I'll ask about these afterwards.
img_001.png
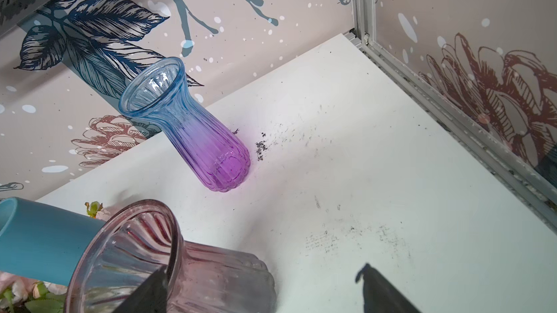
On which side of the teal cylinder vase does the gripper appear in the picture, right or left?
right
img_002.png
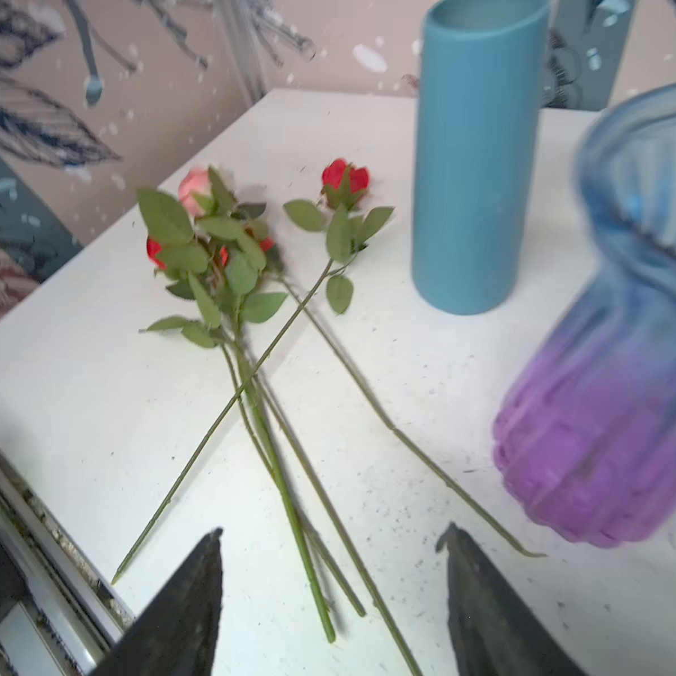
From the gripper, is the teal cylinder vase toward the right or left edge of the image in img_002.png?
right
